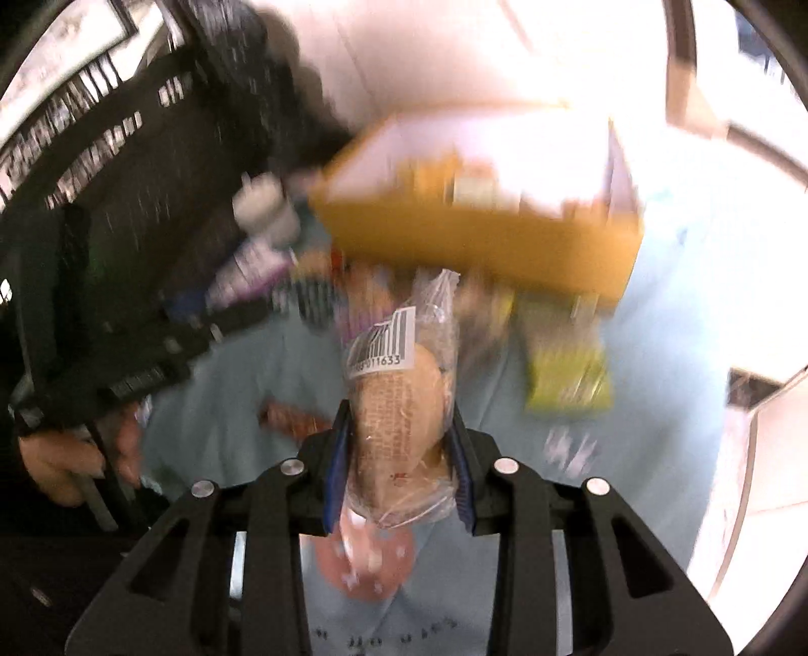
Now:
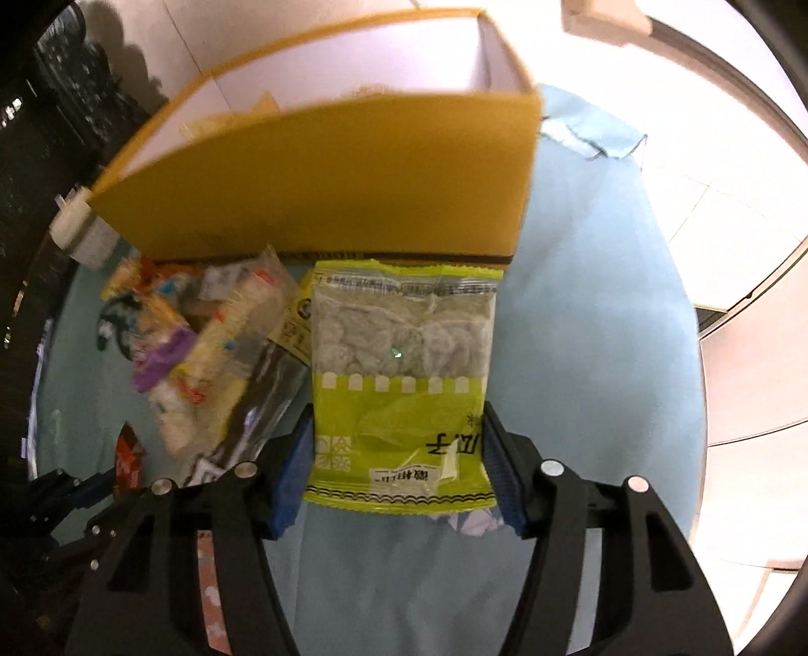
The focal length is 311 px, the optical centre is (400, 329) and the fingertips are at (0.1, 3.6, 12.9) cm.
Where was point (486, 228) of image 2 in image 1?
[600, 288]
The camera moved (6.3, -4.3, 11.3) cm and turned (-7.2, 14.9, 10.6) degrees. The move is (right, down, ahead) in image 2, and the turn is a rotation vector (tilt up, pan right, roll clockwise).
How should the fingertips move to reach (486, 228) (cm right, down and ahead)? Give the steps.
Same point in image 1: (600, 288)
Lens distortion: too large to triangulate
Depth by eye ≈ 14.9 cm
Right of the camera ≈ 4.4 cm
Down from the camera ≈ -5.2 cm
Offset = (right, down, depth) - fingertips = (4.4, -5.2, 14.9) - (0.1, 3.6, 12.9) = (4.3, -8.8, 2.0) cm
Between the fingers? no
